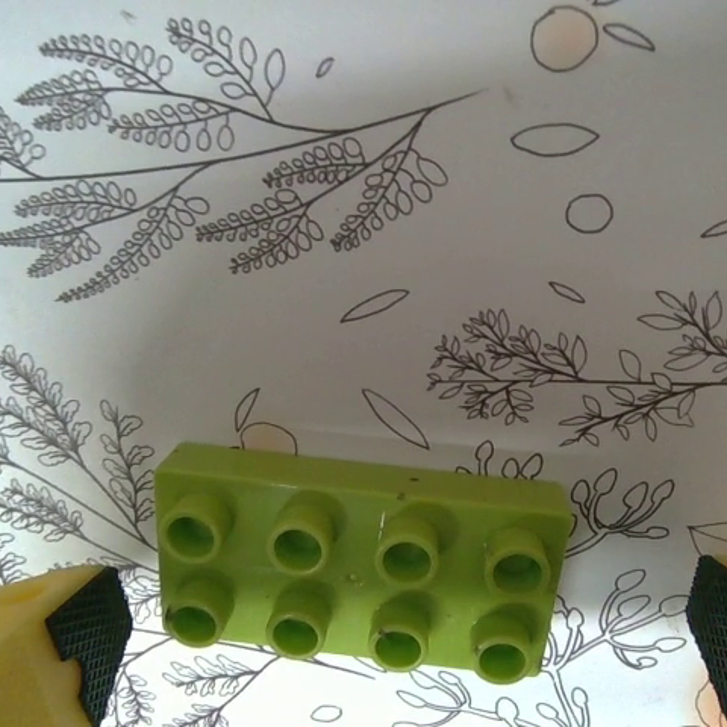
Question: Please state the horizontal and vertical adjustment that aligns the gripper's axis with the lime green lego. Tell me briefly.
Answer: The offset is 0.7 cm to the left and 0.5 cm up.

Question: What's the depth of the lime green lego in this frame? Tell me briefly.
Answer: About 9.1 cm.

